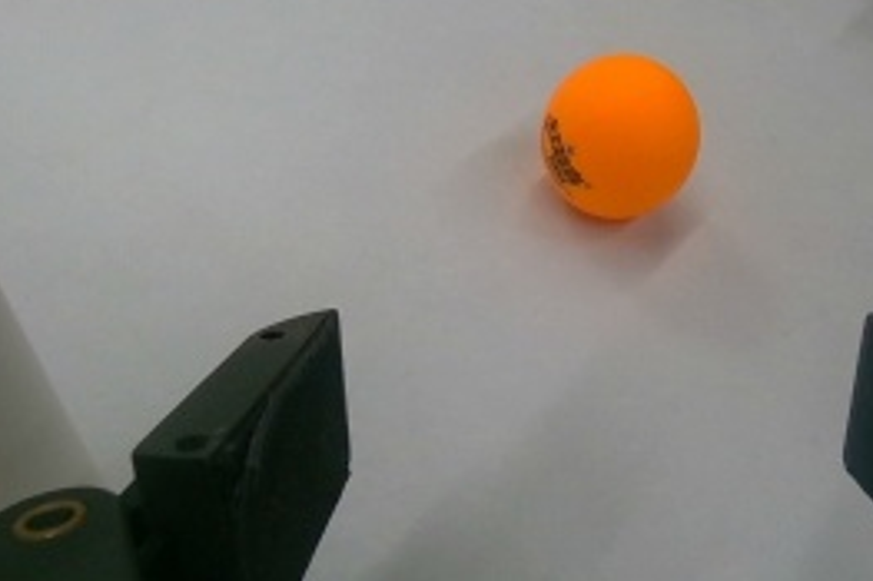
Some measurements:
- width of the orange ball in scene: 0.04 m
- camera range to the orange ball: 0.17 m
